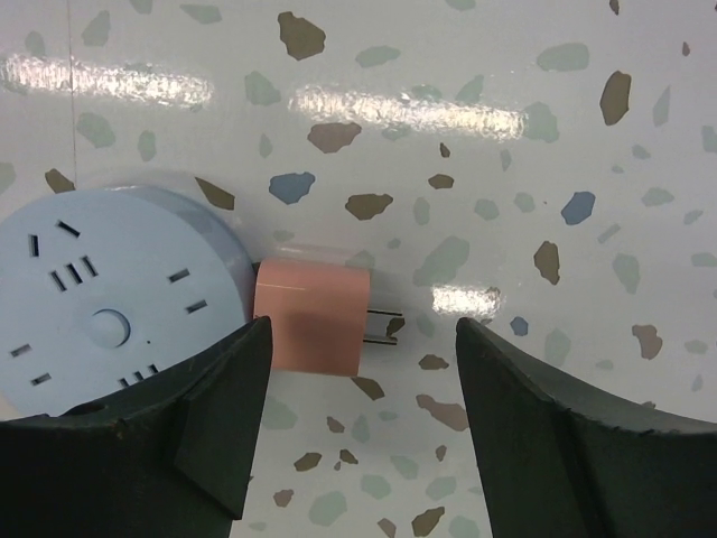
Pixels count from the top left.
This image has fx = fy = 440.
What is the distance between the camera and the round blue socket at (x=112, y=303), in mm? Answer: Maybe 158 millimetres.
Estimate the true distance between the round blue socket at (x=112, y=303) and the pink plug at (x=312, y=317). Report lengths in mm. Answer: Straight line: 72 millimetres.
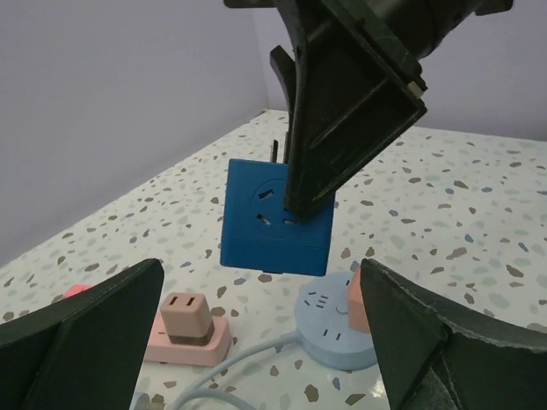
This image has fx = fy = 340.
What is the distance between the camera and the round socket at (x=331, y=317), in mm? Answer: Maybe 334 millimetres.
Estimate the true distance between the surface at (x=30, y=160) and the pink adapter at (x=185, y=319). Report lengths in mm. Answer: Straight line: 448 millimetres.
